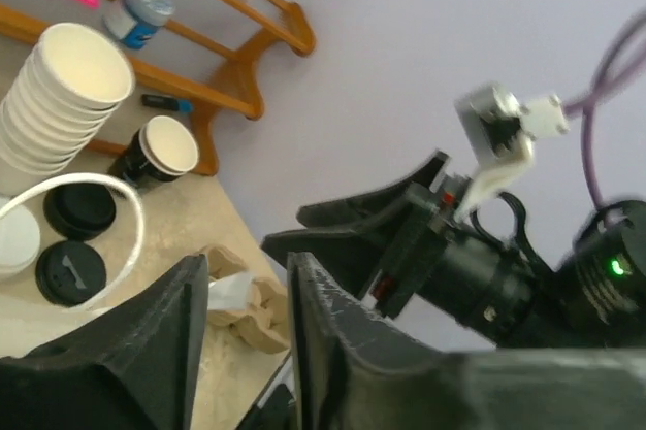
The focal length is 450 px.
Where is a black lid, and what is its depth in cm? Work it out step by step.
Location: (69, 270)
Opposite edges: (35, 273), (105, 273)
Span in the image = 105 - 35 = 70 px
Real span ~ 8.3 cm
Distance = focal length * real span / span in the image = 450 * 8.3 / 70 = 53.4 cm
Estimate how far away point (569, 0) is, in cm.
57.6
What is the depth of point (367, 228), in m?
0.259
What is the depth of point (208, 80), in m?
0.869
